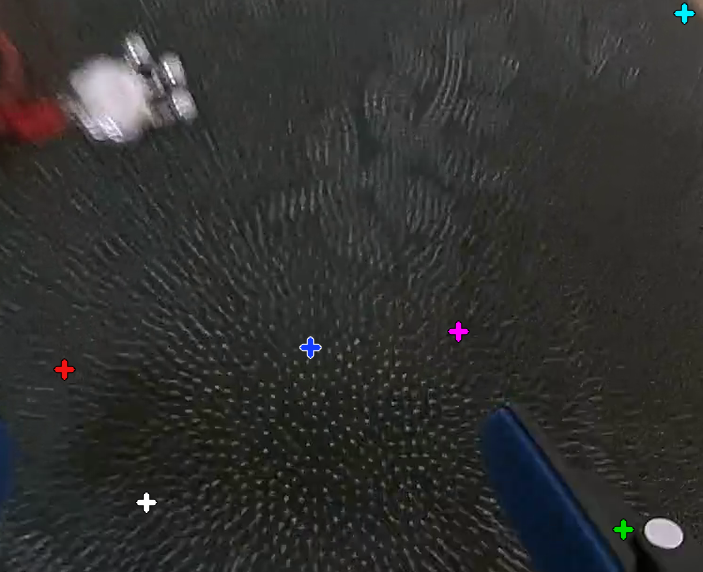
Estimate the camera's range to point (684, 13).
26.0 cm
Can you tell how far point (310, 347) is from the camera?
14.6 cm
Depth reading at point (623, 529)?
7.7 cm
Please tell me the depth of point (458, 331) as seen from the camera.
15.5 cm
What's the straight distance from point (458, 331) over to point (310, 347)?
4.1 cm
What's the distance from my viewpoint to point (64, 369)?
13.1 cm
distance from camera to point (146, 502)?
12.3 cm
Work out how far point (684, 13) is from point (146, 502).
34.1 cm
